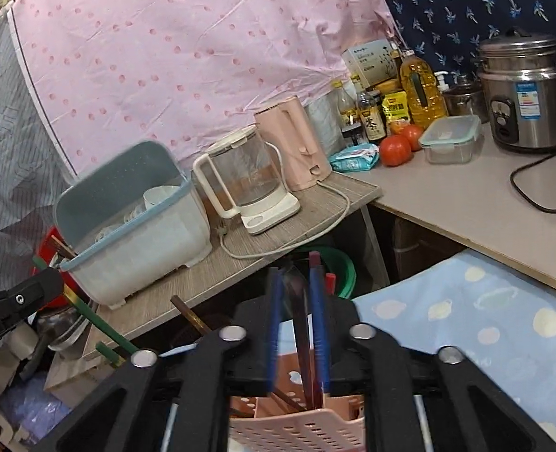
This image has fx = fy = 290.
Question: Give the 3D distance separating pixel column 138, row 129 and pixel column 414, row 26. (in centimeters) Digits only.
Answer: 104.2

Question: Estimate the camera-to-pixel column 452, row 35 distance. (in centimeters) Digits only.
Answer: 69.8

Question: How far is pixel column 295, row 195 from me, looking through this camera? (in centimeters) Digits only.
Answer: 76.4

